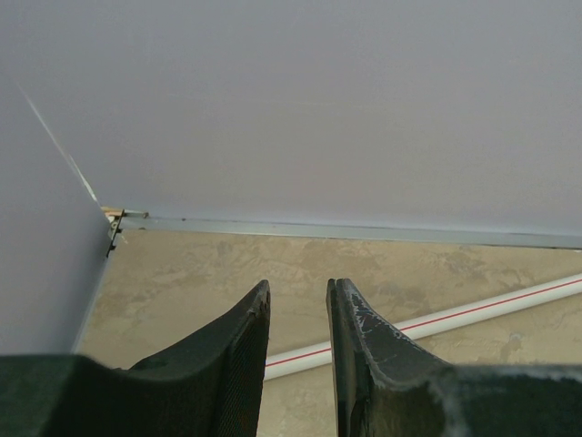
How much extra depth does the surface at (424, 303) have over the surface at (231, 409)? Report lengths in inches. 17.5
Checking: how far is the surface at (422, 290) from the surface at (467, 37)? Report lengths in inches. 12.8
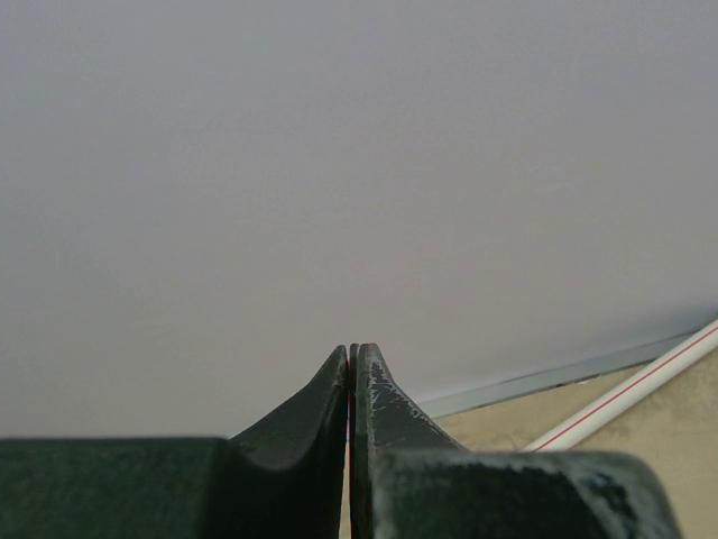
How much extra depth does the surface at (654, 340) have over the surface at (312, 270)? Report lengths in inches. 6.9
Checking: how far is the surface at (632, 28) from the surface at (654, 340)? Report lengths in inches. 16.2
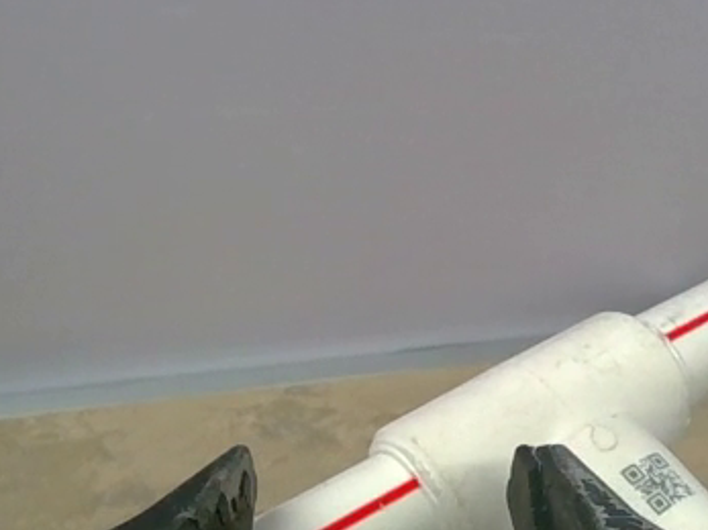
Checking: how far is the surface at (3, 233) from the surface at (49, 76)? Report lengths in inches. 4.6
